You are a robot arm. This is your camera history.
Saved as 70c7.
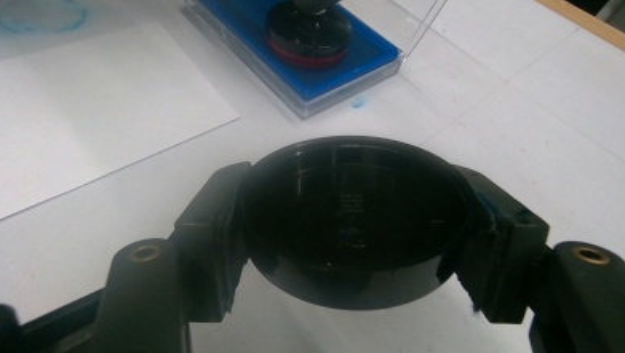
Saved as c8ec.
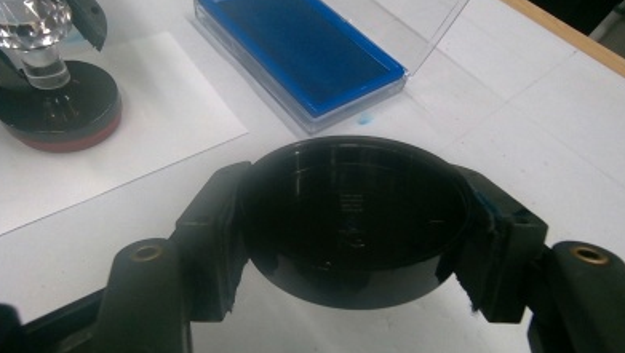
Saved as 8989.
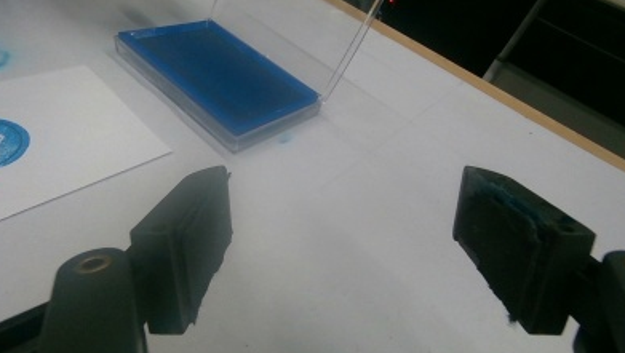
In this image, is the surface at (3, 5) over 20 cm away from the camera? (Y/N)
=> Y
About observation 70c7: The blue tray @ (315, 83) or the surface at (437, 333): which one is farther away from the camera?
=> the blue tray @ (315, 83)
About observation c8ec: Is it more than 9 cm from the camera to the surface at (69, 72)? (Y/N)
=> Y
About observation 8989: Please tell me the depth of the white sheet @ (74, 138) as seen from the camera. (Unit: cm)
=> 19 cm
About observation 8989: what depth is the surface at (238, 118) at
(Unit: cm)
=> 22 cm
